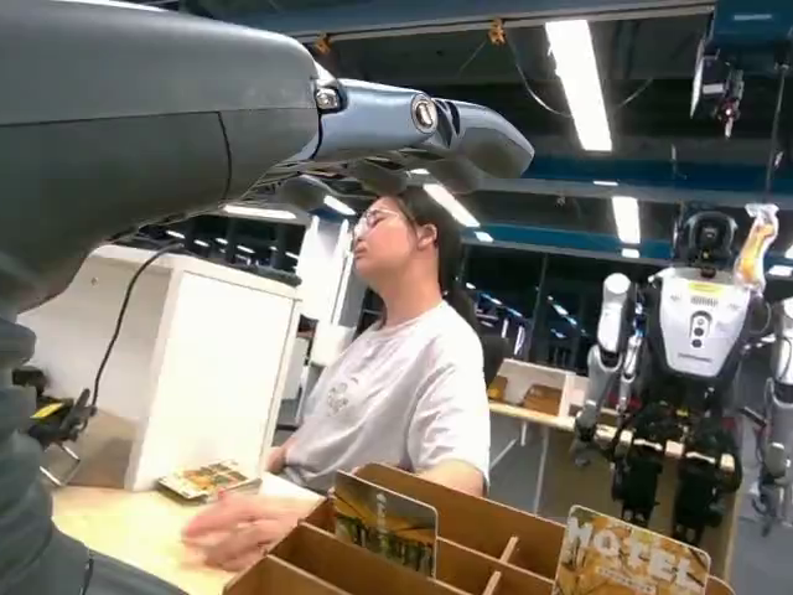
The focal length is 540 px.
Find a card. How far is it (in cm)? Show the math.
Location: (384, 521)
Endpoints: (332, 499), (435, 543)
Apparent size = √((435 - 332)² + (543 - 499)²) = 112 px
Physical size ≈ 5.4 cm
Distance from the camera = focal length × physical size / apparent size = 540 × 5.4 / 112 = 26.0 cm
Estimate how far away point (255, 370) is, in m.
0.687
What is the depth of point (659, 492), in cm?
205.5
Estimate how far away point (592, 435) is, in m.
2.106
